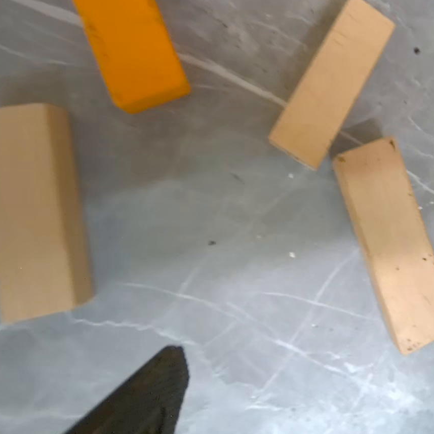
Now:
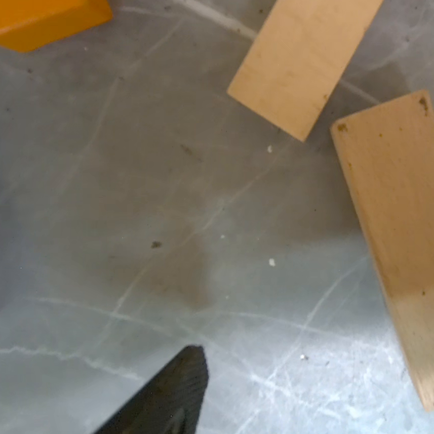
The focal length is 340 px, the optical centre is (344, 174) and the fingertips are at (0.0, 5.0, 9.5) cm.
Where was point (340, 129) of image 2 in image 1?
[340, 160]
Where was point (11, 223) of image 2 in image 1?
[112, 228]
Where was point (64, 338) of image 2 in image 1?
[142, 313]
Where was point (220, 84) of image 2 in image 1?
[260, 133]
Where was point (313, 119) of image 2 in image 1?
[323, 154]
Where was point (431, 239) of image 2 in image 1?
[400, 231]
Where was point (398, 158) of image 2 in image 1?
[377, 178]
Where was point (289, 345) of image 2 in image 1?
[303, 316]
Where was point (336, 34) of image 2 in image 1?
[337, 101]
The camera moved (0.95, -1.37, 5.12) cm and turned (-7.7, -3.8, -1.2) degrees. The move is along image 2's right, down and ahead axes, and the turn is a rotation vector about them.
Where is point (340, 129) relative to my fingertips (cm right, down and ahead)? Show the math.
Same point in image 1: (340, 160)
Lens distortion: small
Corrected for the turn = (340, 160) rotated by (7.7, 3.8, 1.2) degrees = (363, 114)
Parallax in x = 363 - 340 = 23 px
Pixels from centre = 363 - 344 = 19 px
Depth = (focal length · move right - pixels from centre · move ahead) / parallax = (340 · 0.95 - 19 · 5.12) / 23 = (323 - 97.28) / 23 = 225.72 / 23 = 9.8 cm
Right of the camera = (x - centre x) · depth / focal length = (340 - 344) · 9.8 / 340 = -0.1 cm
Down from the camera = (y - centre y) · depth / focal length = (129 - 174) · 9.8 / 340 = -1.3 cm
From the fingertips = (right, down, depth) - fingertips = (-0.1, -1.3, 9.8) - (0.0, 5.0, 9.5) = (-0.1, -6.3, 0.3) cm
Between the fingers? no
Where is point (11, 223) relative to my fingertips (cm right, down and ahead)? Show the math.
Same point in image 1: (112, 228)
Lens distortion: small
Corrected for the turn = (112, 228) rotated by (7.7, 3.8, 1.2) degrees = (145, 176)
Parallax in x = 145 - 11 = 134 px
Pixels from centre = 145 - 344 = -199 px
Depth = (focal length · move right - pixels from centre · move ahead) / parallax = (340 · 0.95 - (-199) · 5.12) / 134 = (323 - (-1018.88)) / 134 = 1341.88 / 134 = 10.0 cm
Right of the camera = (x - centre x) · depth / focal length = (11 - 344) · 10.0 / 340 = -9.8 cm
Down from the camera = (y - centre y) · depth / focal length = (223 - 174) · 10.0 / 340 = 1.4 cm
From the fingertips = (right, down, depth) - fingertips = (-9.8, 1.4, 10.0) - (0.0, 5.0, 9.5) = (-9.8, -3.6, 0.5) cm
Between the fingers? no
